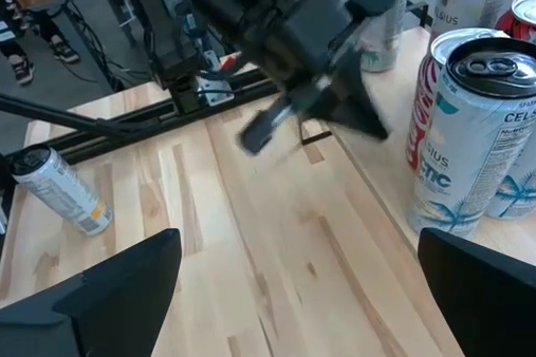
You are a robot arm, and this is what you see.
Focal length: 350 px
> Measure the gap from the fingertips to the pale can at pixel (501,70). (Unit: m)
0.155 m
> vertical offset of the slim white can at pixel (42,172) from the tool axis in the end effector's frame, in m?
down by 0.077 m
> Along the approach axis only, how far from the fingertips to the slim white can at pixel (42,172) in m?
0.311 m
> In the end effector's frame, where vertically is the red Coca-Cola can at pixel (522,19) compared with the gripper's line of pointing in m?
up by 0.085 m
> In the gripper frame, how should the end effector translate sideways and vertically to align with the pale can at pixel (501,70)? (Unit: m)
right by 0.110 m / up by 0.051 m
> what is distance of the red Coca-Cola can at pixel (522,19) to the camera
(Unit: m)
0.259 m
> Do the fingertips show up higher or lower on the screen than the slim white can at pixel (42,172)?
lower
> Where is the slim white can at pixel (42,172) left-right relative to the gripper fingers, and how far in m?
left by 0.303 m
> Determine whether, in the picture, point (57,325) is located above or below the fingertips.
below
